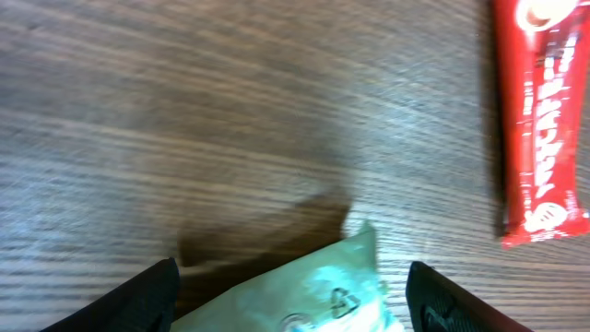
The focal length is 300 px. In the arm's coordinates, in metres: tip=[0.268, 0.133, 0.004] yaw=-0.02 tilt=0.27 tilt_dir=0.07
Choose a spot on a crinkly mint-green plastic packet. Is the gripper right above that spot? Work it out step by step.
Crinkly mint-green plastic packet: at (318, 295)
Going straight down, the gripper lands at: (288, 267)
Error right in the image ~ 0.008 m
Error up in the image ~ -0.007 m
Image right, in the arm's axes = (cos(yaw), sin(yaw)) = (cos(-0.02), sin(-0.02)) = (1.000, -0.020)
Image up, in the arm's axes = (-sin(yaw), cos(yaw)) = (0.020, 1.000)
Move = error right * image right + error up * image up = 0.008 * (1.000, -0.020) + (-0.007) * (0.020, 1.000) = (0.008, -0.007) m
Target = tip + move = (0.268, 0.133) + (0.008, -0.007) = (0.276, 0.126) m
Distance to move = sqrt(0.008**2 + (-0.007)**2) = 0.011 m
Lined up (within 0.02 m)? 0.011 < 0.02, so yes
